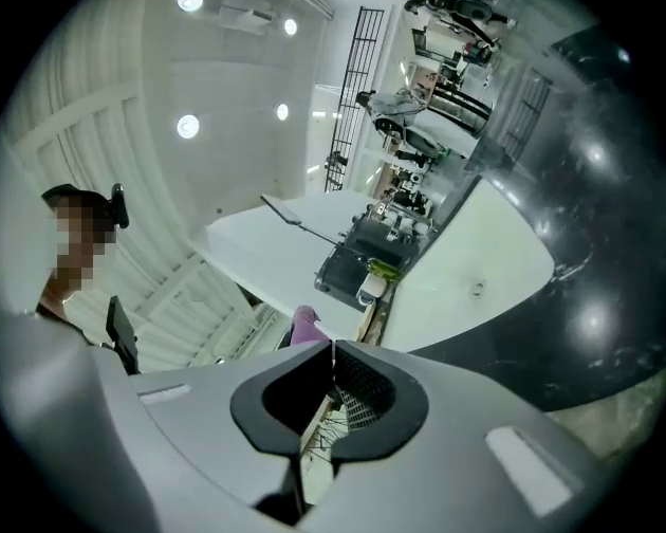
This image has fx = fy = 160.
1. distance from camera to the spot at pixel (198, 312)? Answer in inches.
82.5 inches
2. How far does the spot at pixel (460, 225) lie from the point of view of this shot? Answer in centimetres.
29.1 centimetres
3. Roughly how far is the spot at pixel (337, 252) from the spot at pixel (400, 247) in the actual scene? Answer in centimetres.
93.6 centimetres
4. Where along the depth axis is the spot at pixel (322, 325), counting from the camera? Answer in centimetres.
106.8 centimetres
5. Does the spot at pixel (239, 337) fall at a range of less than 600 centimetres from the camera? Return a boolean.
True
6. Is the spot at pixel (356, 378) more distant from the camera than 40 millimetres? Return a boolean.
True
